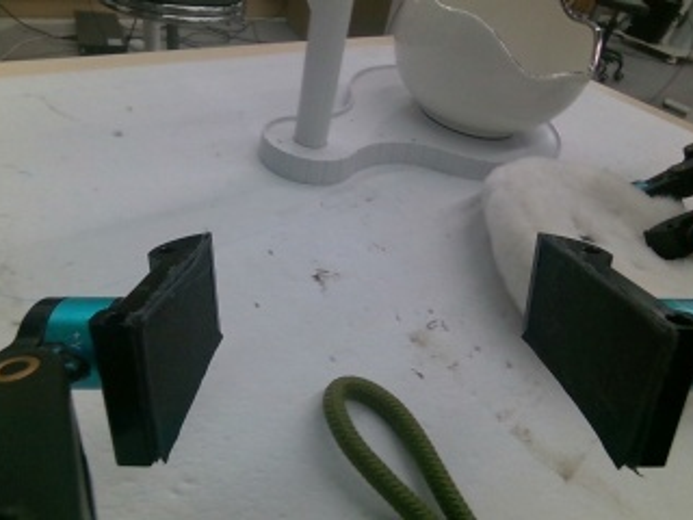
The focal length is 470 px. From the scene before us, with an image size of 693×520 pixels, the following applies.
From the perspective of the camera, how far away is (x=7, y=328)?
159 mm

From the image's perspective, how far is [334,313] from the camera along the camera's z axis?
19.8 cm

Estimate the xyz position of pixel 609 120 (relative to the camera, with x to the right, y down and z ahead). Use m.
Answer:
(0.259, -0.138, 0.469)

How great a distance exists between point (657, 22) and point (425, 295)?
14.472ft

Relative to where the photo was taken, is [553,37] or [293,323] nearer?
[293,323]

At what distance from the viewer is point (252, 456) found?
0.145 meters

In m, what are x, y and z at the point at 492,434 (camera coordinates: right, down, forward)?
(0.052, 0.062, 0.169)

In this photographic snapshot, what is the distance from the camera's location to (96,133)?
264 mm

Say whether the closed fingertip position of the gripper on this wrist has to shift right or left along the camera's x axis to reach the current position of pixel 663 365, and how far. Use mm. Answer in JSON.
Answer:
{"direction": "right", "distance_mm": 42}

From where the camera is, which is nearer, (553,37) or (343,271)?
(343,271)

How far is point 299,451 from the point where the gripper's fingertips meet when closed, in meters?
0.067

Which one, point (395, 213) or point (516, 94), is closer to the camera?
point (395, 213)

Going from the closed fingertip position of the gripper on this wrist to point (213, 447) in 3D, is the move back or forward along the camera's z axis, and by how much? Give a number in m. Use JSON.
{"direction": "forward", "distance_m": 0.030}

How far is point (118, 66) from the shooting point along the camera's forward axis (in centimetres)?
33.7

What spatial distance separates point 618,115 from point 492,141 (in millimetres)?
244

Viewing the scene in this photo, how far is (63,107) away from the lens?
0.278 meters

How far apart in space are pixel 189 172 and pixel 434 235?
137 millimetres

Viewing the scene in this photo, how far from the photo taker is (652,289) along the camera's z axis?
0.761 ft

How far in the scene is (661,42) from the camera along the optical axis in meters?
3.613

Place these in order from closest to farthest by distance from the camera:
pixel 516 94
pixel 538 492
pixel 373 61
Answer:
pixel 538 492, pixel 516 94, pixel 373 61

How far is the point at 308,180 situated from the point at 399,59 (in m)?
0.123

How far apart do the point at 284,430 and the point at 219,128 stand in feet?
0.682

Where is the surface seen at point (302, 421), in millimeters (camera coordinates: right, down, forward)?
(-15, 54, 157)

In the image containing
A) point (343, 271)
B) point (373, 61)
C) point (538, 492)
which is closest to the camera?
point (538, 492)

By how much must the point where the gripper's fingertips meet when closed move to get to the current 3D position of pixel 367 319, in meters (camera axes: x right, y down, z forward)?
(0.003, 0.018, 0.085)

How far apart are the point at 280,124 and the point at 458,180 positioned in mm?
119

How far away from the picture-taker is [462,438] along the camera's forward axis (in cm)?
16.5
